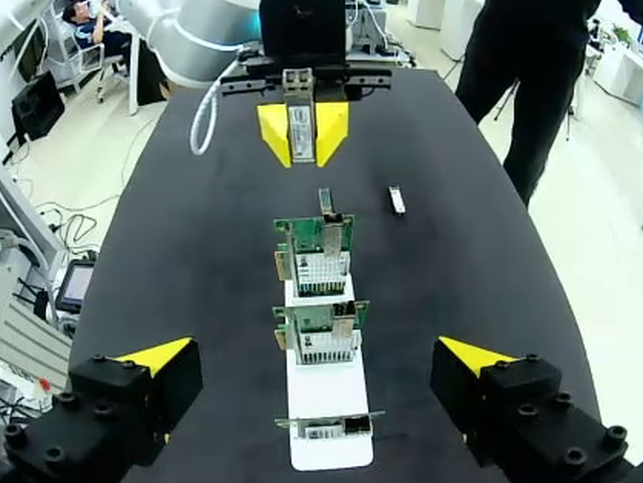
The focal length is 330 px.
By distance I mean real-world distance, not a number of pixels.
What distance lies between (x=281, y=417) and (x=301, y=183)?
0.33m

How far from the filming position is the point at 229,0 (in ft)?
0.91

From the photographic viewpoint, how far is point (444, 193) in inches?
18.58

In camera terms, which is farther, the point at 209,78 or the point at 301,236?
the point at 209,78

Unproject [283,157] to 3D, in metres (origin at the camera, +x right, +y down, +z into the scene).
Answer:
(-0.022, -0.049, 0.183)

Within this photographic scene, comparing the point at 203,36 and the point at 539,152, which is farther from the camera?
the point at 539,152

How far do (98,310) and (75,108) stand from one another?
324.2 centimetres

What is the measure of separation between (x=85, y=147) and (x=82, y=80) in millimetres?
1862

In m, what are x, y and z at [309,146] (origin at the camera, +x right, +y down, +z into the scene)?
(-0.007, -0.053, 0.175)

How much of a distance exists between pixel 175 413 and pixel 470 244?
419mm

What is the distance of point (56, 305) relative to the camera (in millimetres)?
770

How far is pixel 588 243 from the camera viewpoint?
133.6 centimetres

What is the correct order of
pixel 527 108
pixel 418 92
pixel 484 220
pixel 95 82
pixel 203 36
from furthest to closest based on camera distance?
1. pixel 95 82
2. pixel 527 108
3. pixel 418 92
4. pixel 484 220
5. pixel 203 36

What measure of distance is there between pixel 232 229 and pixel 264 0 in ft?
1.01

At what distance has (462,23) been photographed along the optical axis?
7.459ft

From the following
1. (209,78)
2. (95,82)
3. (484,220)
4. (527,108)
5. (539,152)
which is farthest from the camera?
(95,82)

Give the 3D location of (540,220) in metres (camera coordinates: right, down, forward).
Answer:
(1.157, -0.105, 1.431)

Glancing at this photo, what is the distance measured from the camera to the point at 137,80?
203.9 cm

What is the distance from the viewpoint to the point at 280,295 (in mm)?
380

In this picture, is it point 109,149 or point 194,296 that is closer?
point 194,296

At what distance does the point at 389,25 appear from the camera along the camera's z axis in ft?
10.49

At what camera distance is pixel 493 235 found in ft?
1.39

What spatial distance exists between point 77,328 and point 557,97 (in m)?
1.35
